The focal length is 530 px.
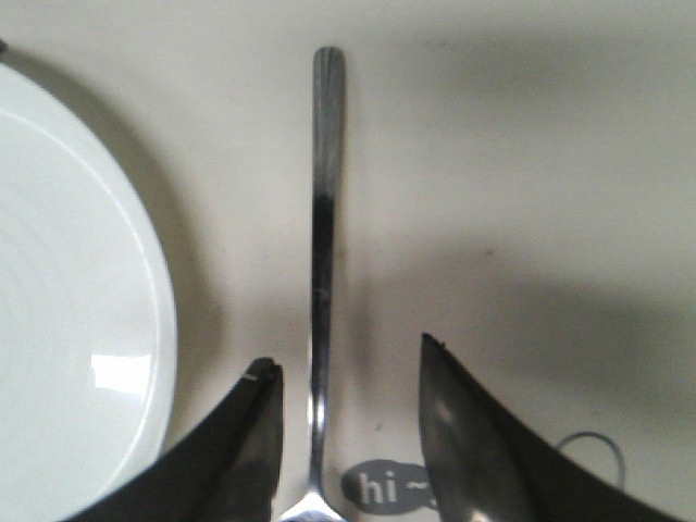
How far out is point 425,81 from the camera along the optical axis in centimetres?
16.8

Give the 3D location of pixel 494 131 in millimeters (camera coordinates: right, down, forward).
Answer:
(47, -37, 167)

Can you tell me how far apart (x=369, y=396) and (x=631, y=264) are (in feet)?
0.299

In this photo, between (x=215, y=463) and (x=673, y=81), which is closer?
(x=215, y=463)

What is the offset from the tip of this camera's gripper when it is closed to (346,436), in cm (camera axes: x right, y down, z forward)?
(-0.2, 2.9, 5.6)

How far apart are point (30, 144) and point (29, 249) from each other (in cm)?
3.4

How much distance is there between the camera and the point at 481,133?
6.59 inches

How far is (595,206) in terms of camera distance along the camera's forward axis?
0.167 meters

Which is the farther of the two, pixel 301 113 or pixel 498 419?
pixel 301 113

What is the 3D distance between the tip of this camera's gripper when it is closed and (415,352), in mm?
58

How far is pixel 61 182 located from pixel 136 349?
0.056 meters

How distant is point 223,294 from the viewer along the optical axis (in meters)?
0.173

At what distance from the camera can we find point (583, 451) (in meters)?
0.169

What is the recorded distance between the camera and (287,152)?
0.560ft

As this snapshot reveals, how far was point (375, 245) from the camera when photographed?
0.170m

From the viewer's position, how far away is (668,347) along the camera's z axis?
0.546 ft

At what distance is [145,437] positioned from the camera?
0.517ft

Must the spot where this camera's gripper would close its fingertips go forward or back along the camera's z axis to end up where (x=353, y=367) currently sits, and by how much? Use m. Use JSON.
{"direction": "forward", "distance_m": 0.055}

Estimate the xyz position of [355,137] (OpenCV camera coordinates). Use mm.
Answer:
(3, -35, 170)

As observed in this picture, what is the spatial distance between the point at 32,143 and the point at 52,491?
10.9cm

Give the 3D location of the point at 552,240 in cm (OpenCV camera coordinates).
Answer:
(6.5, -0.2, 16.8)

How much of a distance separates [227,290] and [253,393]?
0.270 ft

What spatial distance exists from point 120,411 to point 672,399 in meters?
0.170

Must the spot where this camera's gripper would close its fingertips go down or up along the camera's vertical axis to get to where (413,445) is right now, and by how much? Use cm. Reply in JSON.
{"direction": "down", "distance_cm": 3.1}

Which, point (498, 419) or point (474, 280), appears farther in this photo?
point (474, 280)
